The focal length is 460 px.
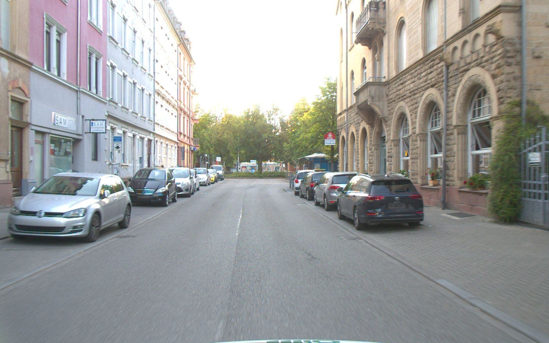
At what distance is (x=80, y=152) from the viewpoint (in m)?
22.7

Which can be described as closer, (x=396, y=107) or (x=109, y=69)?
(x=396, y=107)

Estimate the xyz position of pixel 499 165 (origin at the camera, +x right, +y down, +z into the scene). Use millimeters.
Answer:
(5633, -74, 11792)

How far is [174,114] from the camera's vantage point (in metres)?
50.8

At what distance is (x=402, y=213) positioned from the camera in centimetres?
1180

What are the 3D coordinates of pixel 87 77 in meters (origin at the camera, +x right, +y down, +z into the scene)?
(-9.58, -4.33, 23.07)

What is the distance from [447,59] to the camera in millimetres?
15270

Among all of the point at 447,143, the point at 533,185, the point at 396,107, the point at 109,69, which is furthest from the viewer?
the point at 109,69

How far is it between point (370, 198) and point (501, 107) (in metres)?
4.23

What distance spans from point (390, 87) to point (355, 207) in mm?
10573

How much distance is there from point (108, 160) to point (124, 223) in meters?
14.9

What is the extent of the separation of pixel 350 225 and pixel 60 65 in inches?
592

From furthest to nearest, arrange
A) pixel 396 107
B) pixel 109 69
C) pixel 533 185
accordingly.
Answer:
pixel 109 69, pixel 396 107, pixel 533 185

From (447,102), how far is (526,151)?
4.33 m

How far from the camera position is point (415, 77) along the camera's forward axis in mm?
18618

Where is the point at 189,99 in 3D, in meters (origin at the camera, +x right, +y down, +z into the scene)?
(-12.30, -9.01, 63.47)

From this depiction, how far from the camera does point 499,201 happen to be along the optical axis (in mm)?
11833

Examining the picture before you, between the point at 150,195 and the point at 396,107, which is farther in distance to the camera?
the point at 396,107

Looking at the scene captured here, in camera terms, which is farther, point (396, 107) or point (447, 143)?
point (396, 107)

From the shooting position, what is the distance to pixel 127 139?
3118 centimetres

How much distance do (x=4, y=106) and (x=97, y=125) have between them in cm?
739

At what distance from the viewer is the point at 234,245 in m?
9.71

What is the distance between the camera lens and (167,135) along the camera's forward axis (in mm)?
46494
